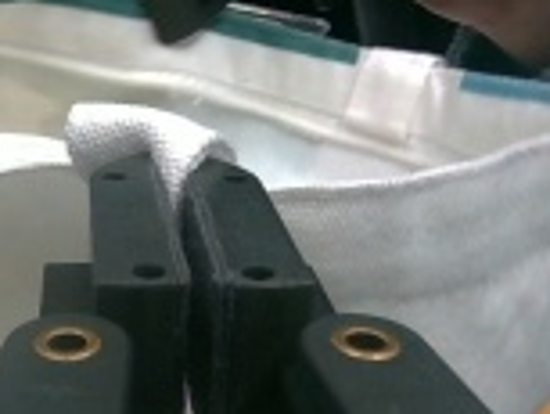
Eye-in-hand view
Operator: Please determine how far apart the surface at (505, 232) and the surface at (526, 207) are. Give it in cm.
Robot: 0.6 cm
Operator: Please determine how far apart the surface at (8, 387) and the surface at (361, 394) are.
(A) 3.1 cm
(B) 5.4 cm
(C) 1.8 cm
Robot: (A) 3.1 cm
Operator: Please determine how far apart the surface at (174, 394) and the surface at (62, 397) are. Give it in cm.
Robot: 2.0 cm
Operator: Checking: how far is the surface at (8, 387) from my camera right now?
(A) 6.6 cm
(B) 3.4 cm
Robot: (A) 6.6 cm
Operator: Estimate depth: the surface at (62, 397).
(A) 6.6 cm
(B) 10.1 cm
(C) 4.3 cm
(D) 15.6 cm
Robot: (A) 6.6 cm
